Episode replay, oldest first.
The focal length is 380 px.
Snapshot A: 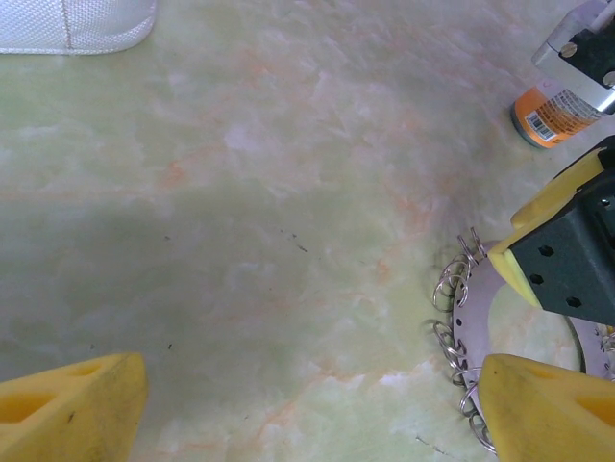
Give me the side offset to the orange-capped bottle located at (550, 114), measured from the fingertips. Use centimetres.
Right 19.1 centimeters
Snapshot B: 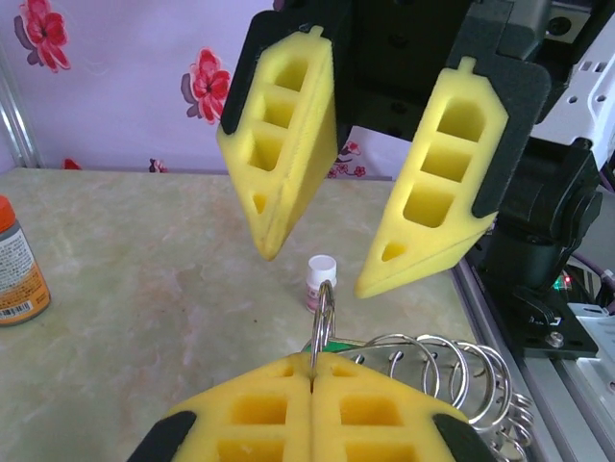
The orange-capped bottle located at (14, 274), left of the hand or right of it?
Left
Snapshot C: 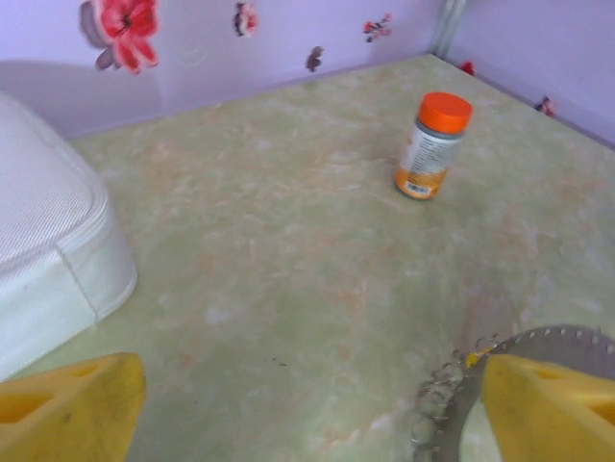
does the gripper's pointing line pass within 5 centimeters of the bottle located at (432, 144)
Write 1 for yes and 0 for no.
0
